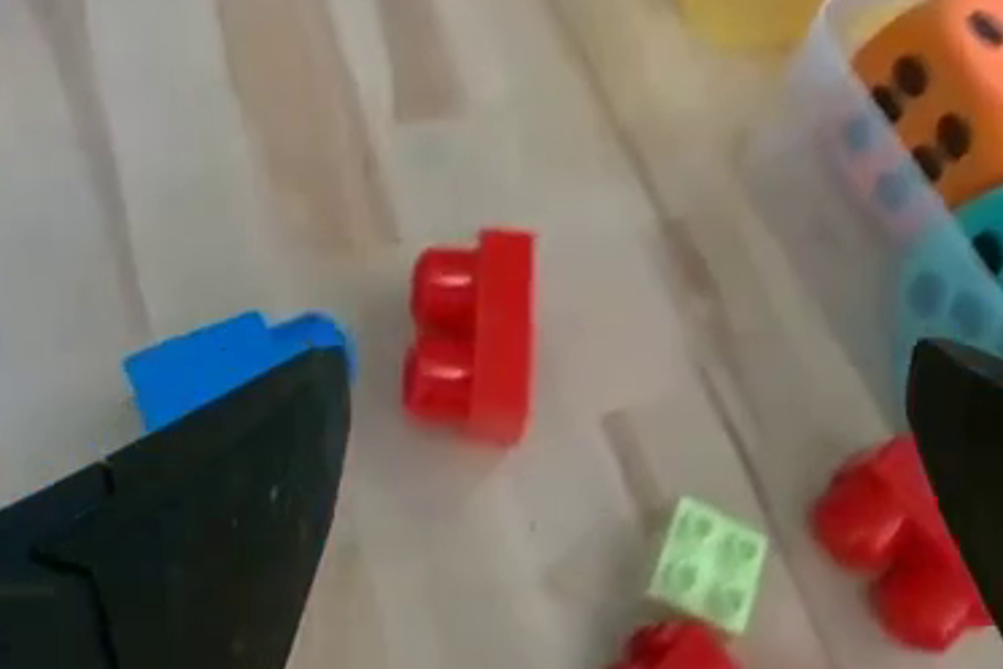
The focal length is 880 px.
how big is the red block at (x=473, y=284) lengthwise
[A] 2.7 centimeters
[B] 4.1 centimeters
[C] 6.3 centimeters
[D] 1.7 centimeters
C
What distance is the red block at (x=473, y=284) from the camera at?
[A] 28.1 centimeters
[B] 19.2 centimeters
A
